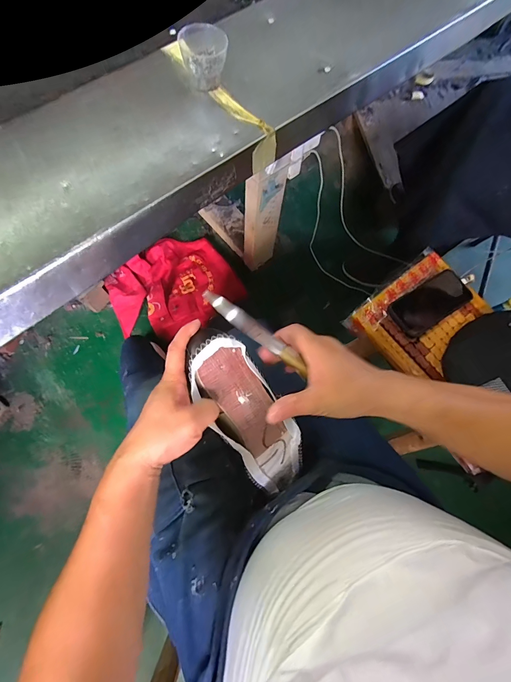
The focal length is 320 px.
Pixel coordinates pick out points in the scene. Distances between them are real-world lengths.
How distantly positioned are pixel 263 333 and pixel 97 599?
26.6cm

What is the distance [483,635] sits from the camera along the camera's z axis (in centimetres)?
20.1

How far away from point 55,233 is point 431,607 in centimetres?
51.4

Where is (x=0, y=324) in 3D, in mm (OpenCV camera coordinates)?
(-292, -19, 366)

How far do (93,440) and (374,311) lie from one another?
864 millimetres

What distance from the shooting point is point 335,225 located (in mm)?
1048

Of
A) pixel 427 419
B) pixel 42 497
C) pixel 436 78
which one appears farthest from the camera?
pixel 436 78

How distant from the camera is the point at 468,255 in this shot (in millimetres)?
1086

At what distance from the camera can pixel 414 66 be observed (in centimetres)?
53.9

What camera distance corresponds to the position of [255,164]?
460 mm

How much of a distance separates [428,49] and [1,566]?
1462mm

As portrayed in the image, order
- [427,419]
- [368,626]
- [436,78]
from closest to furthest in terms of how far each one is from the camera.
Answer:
[368,626]
[427,419]
[436,78]

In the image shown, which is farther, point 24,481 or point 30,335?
point 30,335

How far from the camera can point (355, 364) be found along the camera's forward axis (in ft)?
1.083

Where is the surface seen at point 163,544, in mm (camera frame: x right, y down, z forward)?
(-118, 261, 411)

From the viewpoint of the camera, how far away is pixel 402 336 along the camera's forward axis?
2.000ft

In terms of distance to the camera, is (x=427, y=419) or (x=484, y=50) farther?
(x=484, y=50)

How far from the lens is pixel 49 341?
39.61 inches

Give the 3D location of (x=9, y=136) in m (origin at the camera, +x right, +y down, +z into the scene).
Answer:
(-0.319, -0.265, 0.415)

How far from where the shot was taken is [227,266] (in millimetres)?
1089

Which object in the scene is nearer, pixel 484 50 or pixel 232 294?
pixel 232 294

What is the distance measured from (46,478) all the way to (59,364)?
0.327 meters

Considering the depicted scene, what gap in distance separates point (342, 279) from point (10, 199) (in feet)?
3.109
